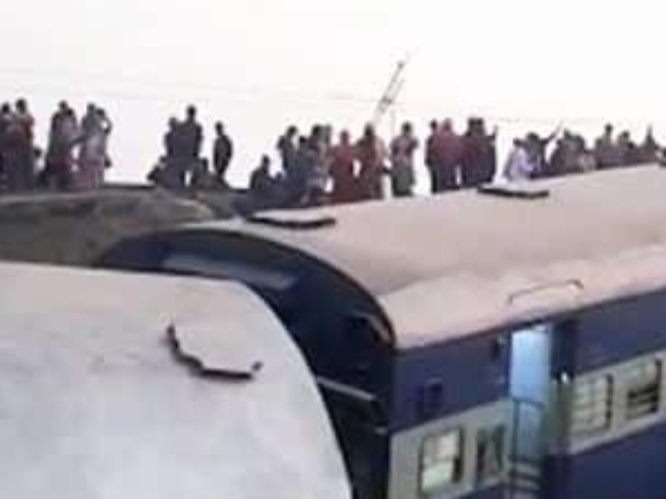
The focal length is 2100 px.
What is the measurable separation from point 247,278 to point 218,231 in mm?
423

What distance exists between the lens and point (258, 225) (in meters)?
12.6

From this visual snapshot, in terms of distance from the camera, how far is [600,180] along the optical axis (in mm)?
16373

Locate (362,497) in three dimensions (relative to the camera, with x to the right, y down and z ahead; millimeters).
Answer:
(161, 1343, 11380)

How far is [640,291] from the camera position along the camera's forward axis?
13891 millimetres

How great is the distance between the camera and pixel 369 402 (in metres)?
11.4

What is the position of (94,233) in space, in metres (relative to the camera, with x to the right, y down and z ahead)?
(-2.53, -0.16, 22.75)

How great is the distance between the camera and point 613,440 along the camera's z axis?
13797 millimetres

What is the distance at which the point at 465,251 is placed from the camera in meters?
12.8

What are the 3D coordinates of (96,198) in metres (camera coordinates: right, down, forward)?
(-2.64, -0.57, 23.98)

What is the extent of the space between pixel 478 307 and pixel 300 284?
1.14 m

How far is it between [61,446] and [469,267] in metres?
4.07

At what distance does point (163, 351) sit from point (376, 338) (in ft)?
5.80

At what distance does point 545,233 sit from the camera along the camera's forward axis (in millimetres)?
13825

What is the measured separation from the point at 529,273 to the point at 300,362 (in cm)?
307

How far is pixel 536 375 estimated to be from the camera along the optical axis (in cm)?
1332

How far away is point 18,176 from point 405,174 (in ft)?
14.5

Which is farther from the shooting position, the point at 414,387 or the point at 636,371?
the point at 636,371

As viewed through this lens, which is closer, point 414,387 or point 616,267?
point 414,387

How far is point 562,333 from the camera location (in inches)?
518
